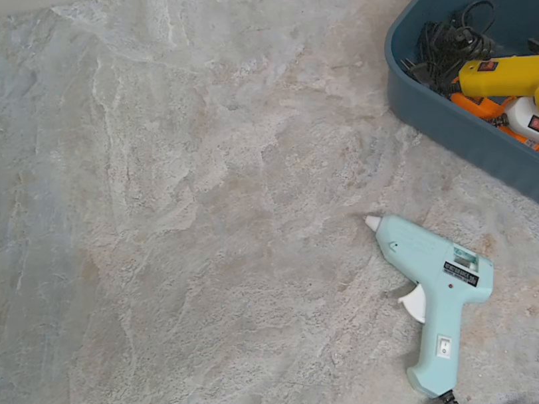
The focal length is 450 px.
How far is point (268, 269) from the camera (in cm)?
37.1
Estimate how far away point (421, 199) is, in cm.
39.8
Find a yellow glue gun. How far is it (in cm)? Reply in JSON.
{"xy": [520, 76], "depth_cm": 37.6}
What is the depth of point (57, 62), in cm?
46.5
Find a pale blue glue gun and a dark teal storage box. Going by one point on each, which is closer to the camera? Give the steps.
Pale blue glue gun: pixel (450, 272), depth ≈ 34.5 cm
Dark teal storage box: pixel (538, 17), depth ≈ 44.2 cm
Depths: 34.5 < 44.2
Answer: pale blue glue gun
